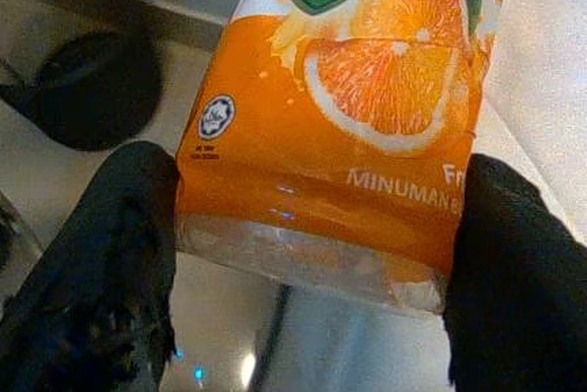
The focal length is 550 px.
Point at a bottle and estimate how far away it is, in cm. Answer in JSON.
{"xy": [322, 159], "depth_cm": 8.2}
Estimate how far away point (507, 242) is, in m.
0.072
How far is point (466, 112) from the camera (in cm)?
8.6
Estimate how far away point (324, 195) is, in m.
0.081
